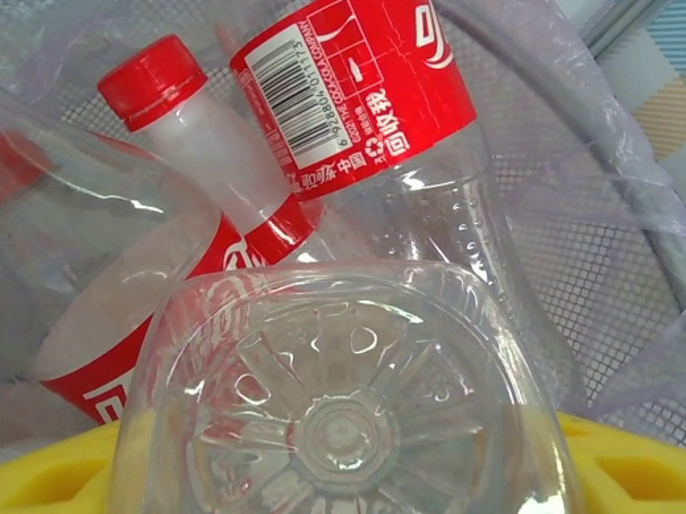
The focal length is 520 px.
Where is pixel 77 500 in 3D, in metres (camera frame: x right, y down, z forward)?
(-0.032, 0.029, 0.062)

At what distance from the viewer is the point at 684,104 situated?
0.70 m

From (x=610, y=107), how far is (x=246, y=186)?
126 mm

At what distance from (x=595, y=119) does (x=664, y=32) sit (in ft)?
2.31

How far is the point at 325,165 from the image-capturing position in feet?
0.45

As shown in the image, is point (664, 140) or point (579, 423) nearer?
point (579, 423)

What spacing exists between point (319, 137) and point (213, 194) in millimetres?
32

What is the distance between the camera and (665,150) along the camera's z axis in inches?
28.96

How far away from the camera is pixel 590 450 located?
7.2 centimetres

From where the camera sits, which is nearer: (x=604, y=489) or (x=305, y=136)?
(x=604, y=489)

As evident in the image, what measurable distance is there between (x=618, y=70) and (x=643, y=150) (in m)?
0.73

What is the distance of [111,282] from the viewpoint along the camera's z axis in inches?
4.79

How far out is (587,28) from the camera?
765mm

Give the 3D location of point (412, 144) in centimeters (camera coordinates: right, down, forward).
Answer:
(1.8, -2.9, 13.3)

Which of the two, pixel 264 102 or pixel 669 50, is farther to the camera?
pixel 669 50

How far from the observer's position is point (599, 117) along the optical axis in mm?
173

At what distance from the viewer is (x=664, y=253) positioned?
16.6 centimetres

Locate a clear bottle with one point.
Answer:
(339, 422)
